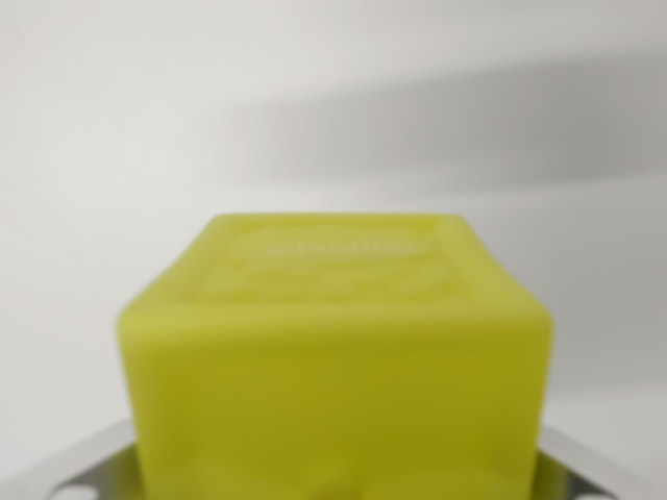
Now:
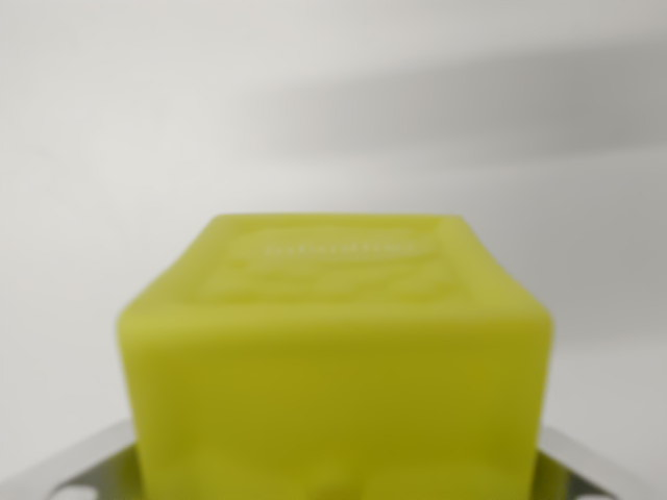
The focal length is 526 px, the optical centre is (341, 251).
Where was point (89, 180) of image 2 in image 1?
[36, 198]
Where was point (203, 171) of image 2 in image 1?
[173, 186]
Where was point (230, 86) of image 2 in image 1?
[205, 85]
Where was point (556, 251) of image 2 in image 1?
[595, 281]
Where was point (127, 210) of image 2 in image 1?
[83, 233]
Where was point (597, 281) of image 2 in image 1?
[644, 316]
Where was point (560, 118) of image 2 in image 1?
[604, 122]
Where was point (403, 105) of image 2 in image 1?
[414, 107]
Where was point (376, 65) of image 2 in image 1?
[382, 58]
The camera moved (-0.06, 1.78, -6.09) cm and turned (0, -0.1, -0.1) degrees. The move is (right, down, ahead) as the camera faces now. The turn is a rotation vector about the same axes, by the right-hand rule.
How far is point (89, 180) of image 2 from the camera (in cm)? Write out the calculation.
In image 1: (36, 198)
Lens distortion: small
Without the rotation = (36, 198) rotated by (0, 0.1, 0.1) degrees = (37, 198)
Disparity in x = 37 − 89 = -52 px
Pixels from centre = 37 − 341 = -304 px
Depth = (focal length × move right − pixels from centre × move ahead) ÷ disparity = (526 × (-0.06) − (-304) × (-6.09)) ÷ (-52) = (-31.56 − 1851.36) ÷ (-52) = -1882.92 ÷ (-52) = 36.2 cm
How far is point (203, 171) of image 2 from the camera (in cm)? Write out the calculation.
In image 1: (173, 186)
Lens distortion: small
Without the rotation = (173, 186) rotated by (0, 0.1, 0.1) degrees = (174, 186)
Disparity in x = 174 − 203 = -29 px
Pixels from centre = 174 − 341 = -167 px
Depth = (focal length × move right − pixels from centre × move ahead) ÷ disparity = (526 × (-0.06) − (-167) × (-6.09)) ÷ (-29) = (-31.56 − 1017.03) ÷ (-29) = -1048.59 ÷ (-29) = 36.2 cm
